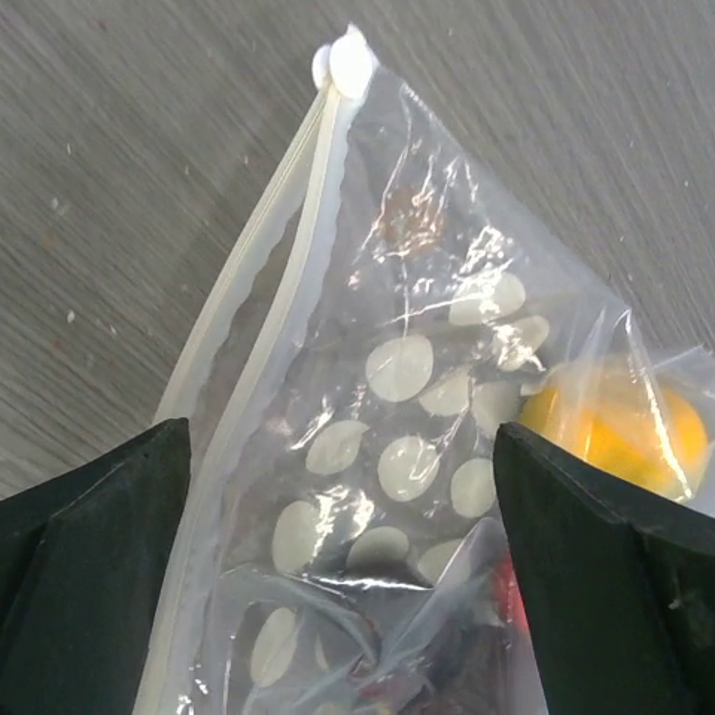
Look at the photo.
gripper tip distance to the yellow fruit ... 11.9 centimetres
L/R of the bag near (393, 313) w.r.t. gripper ... Right
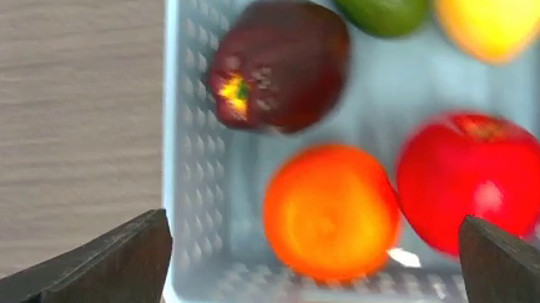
gripper tip distance to the dark purple-red fake fruit near (279, 65) ... 10.5 centimetres
L/R of the red fruit near (472, 163) w.r.t. gripper ... Right
